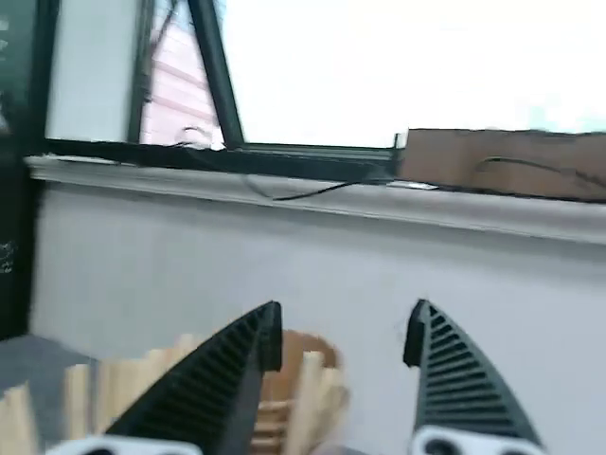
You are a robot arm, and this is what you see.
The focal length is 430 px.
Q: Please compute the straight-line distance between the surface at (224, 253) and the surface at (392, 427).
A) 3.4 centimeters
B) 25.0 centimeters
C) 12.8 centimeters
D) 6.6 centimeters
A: B) 25.0 centimeters
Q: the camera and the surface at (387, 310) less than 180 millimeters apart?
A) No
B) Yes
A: A) No
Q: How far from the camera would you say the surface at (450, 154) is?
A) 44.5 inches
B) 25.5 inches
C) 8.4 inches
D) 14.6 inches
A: D) 14.6 inches
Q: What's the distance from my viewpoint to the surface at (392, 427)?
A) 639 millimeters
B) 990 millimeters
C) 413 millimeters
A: C) 413 millimeters
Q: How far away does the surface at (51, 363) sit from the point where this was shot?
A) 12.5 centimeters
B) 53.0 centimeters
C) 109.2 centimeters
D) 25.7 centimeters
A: B) 53.0 centimeters
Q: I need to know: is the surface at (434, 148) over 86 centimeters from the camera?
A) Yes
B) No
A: B) No
